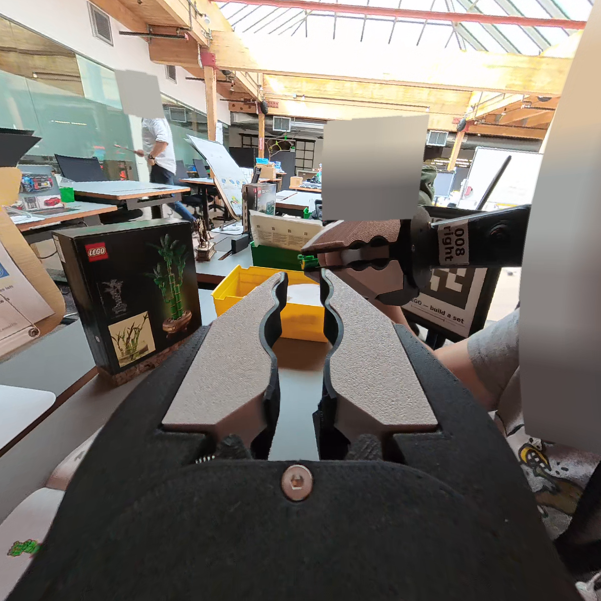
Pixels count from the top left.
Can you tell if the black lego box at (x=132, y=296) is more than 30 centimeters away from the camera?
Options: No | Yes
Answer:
Yes
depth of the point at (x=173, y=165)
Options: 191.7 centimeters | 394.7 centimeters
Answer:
394.7 centimeters
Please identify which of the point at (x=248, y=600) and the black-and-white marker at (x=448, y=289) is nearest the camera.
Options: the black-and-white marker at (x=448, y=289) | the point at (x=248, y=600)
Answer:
the point at (x=248, y=600)
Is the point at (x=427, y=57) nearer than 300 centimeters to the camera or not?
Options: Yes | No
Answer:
No
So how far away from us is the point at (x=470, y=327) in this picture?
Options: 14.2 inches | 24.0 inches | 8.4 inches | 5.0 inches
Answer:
24.0 inches
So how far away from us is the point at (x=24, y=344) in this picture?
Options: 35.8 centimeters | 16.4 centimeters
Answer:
35.8 centimeters
